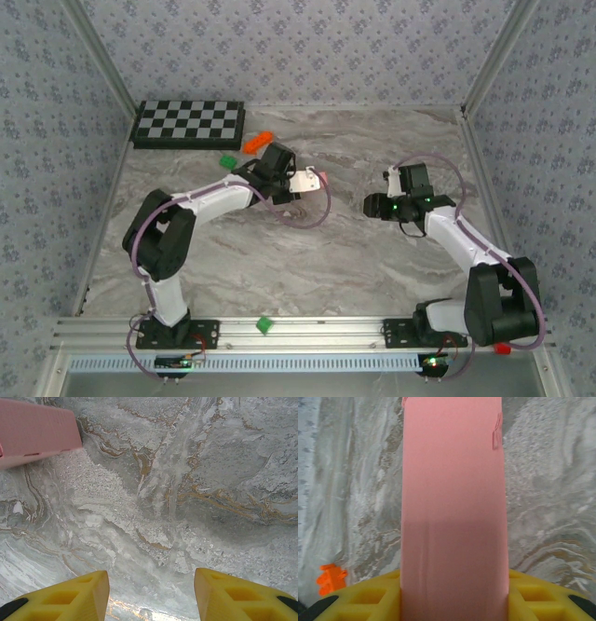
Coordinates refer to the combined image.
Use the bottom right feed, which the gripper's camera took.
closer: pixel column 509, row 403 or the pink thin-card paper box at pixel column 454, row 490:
The pink thin-card paper box at pixel column 454, row 490.
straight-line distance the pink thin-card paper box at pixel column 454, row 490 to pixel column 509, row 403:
0.136 m.
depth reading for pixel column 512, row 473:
0.158 m.
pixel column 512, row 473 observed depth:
0.158 m.
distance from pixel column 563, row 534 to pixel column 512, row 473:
0.063 m.
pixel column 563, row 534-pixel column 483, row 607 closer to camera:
Pixel column 483, row 607.
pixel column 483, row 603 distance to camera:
0.065 m.
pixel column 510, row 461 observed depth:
0.159 m.
